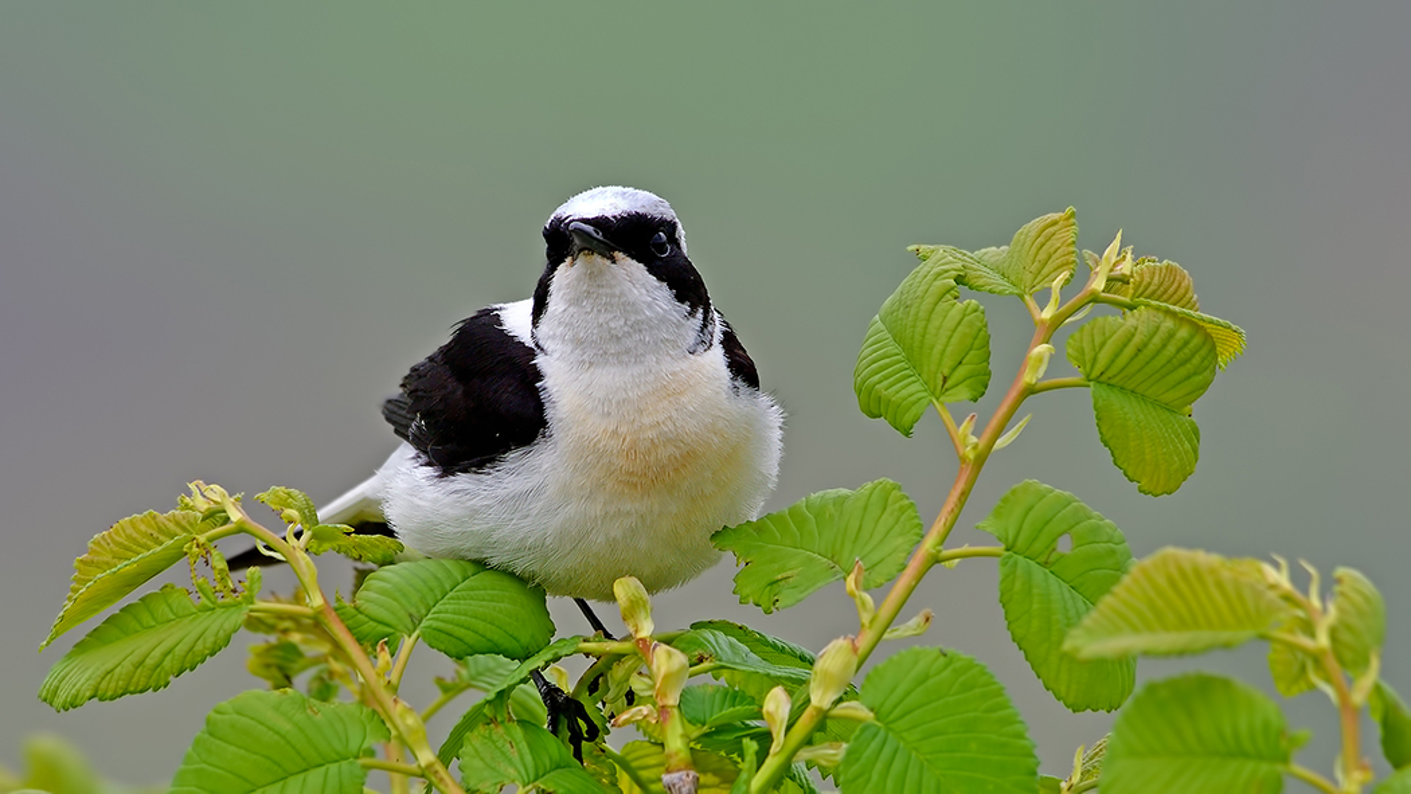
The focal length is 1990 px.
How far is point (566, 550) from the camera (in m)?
0.351
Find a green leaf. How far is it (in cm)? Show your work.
Pixel: (1059, 590)
Edges: (1031, 480), (1090, 708)
Size in the image = sqrt((1090 - 1031)^2 + (708 - 480)^2) = 236 px
Real size ≈ 3.1 cm
Depth = focal length * real size / size in the image = 1990 * 3.1 / 236 = 26.1 cm
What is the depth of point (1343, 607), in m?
0.222
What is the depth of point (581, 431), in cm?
35.8
